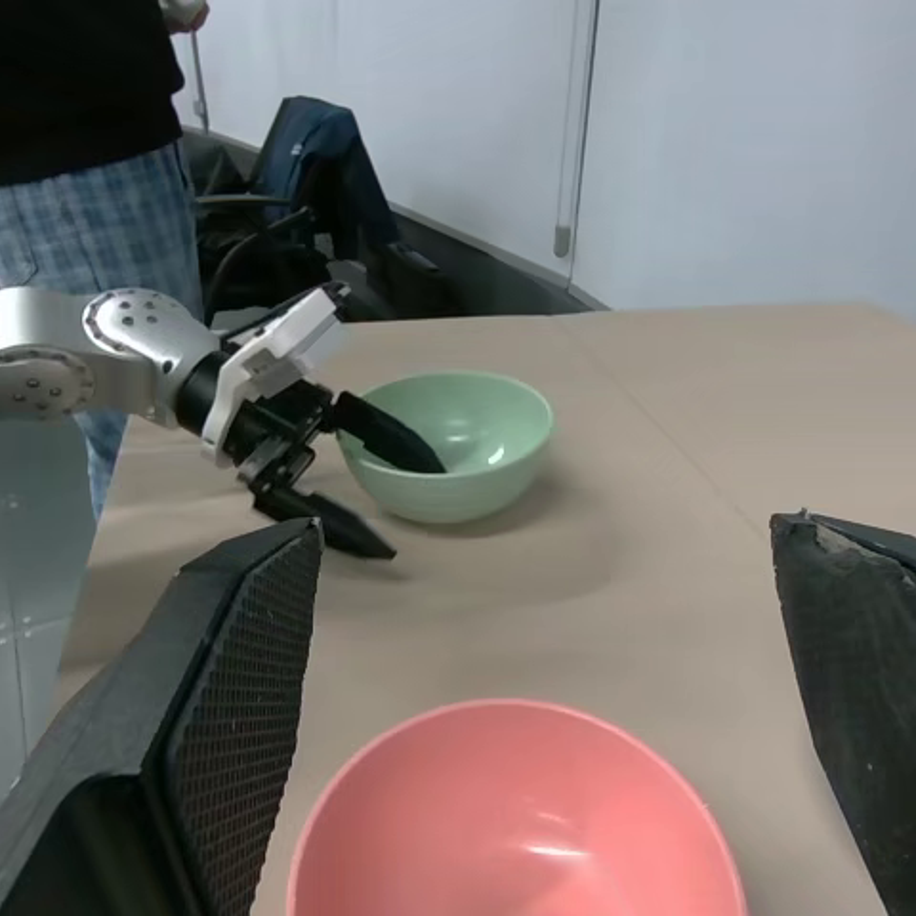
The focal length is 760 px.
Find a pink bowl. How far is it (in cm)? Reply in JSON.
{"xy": [495, 806], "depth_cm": 28.3}
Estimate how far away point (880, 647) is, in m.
0.074
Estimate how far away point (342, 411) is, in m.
0.417
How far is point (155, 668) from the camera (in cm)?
6.5
